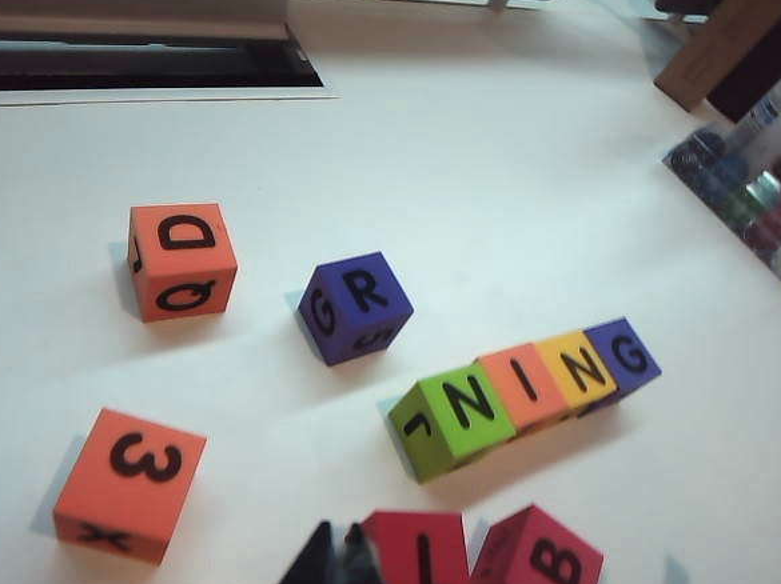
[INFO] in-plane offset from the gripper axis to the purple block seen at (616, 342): 17.0 cm to the right and 16.5 cm down
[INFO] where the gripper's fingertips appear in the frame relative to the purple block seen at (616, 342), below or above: below
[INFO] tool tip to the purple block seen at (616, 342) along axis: 32.1 cm
